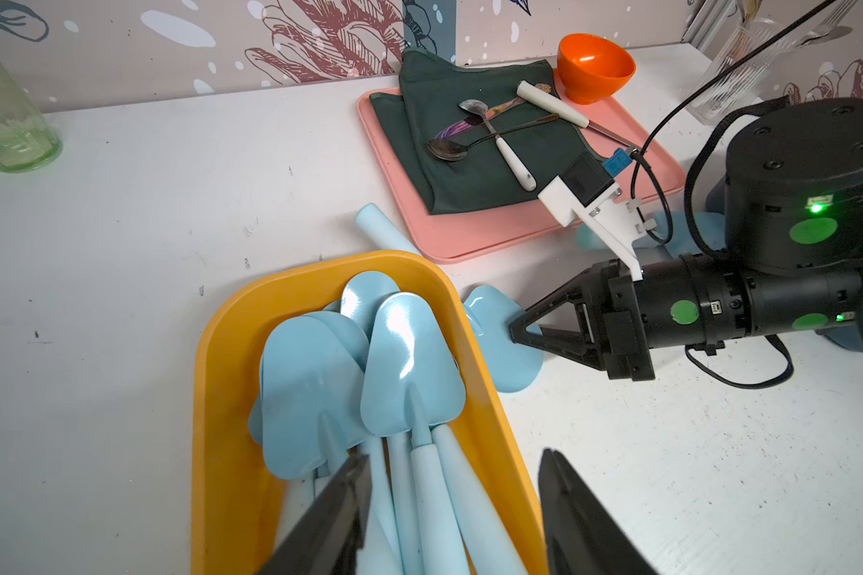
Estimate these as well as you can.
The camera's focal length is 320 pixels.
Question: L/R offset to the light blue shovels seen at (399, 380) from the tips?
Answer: 3.9 cm left

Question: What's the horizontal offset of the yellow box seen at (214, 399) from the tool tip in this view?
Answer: 14.0 cm left

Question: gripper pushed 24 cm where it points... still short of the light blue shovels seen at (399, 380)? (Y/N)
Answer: N

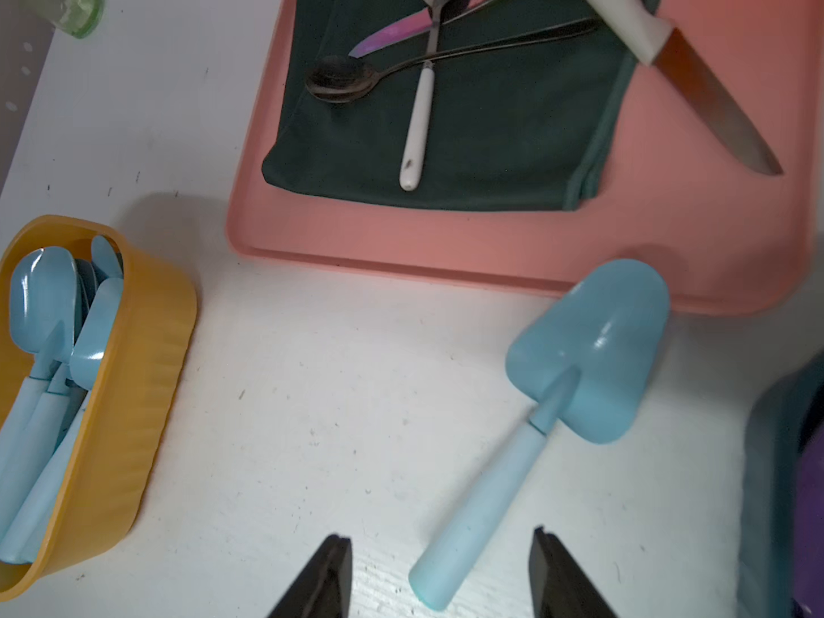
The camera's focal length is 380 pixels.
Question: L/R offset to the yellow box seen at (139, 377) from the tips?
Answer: 21.7 cm left

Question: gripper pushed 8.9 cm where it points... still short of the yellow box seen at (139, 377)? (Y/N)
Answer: Y

